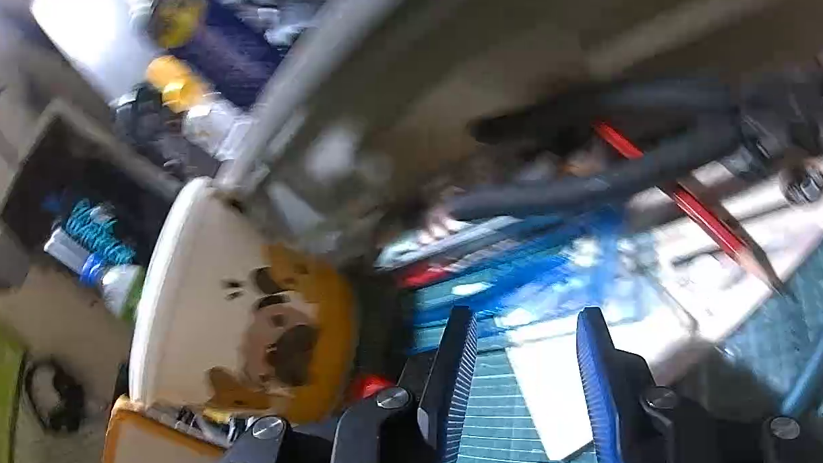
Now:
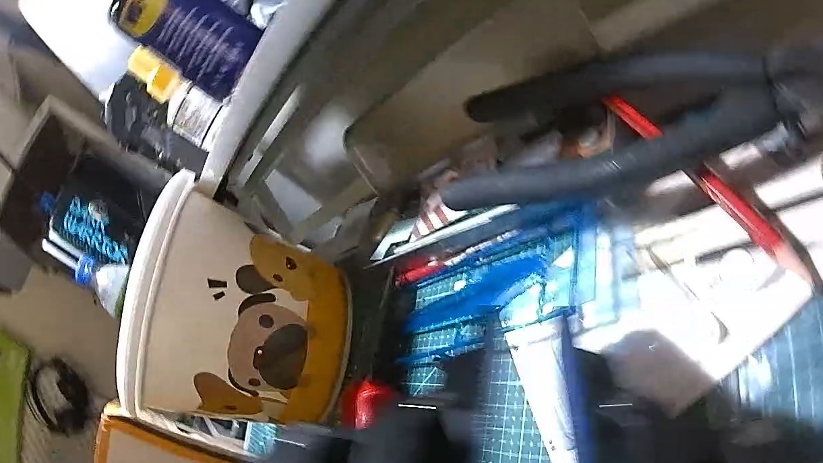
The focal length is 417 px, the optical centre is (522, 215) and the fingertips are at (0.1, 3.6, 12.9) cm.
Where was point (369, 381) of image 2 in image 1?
[377, 378]
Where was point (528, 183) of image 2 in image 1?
[525, 197]
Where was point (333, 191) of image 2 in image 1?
[337, 203]
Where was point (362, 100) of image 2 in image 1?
[370, 119]
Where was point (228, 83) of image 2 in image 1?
[250, 98]
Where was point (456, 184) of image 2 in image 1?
[459, 197]
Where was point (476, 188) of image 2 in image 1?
[478, 201]
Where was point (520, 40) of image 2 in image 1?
[519, 68]
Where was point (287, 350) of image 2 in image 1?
[297, 349]
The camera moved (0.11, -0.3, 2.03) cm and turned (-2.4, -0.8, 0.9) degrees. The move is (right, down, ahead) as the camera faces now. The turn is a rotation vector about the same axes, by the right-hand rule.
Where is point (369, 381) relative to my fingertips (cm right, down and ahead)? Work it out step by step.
Same point in image 1: (377, 378)
Lens distortion: noticeable, but triangulation still works here
Corrected for the turn = (377, 378) rotated by (2.4, 0.8, -0.9) degrees = (388, 360)
Shift in y = 360 - 381 = -21 px
Pixels from centre = 360 - 215 = 145 px
Depth = (focal length * move down - pixels from centre * move ahead) / shift = (417 * (-0.3) - 145 * 2.03) / (-21) = (-125.1 - 294.35) / (-21) = -419.45 / (-21) = 20.0 cm
Right of the camera ~ -8.2 cm
Down from the camera ~ 8.9 cm
Offset = (right, down, depth) - fingertips = (-8.2, 8.9, 20.0) - (0.1, 3.6, 12.9) = (-8.3, 5.3, 7.1) cm
If I closed now, would that point be between the fingertips? no
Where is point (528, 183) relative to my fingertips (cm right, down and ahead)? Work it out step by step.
Same point in image 1: (525, 197)
Lens distortion: small
Corrected for the turn = (525, 197) rotated by (2.4, 0.8, -0.9) degrees = (530, 179)
Shift in y = 179 - 183 = -4 px, too small to triangulate
Estimated depth ~ 14.0 cm
Right of the camera = (x - centre x) * depth / focal length = (528 - 522) * 14.0 / 417 = 0.2 cm
Down from the camera = (y - centre y) * depth / focal length = (183 - 215) * 14.0 / 417 = -1.1 cm
Offset = (right, down, depth) - fingertips = (0.2, -1.1, 14.0) - (0.1, 3.6, 12.9) = (0.1, -4.7, 1.1) cm
If I closed now, would that point be between the fingertips? no
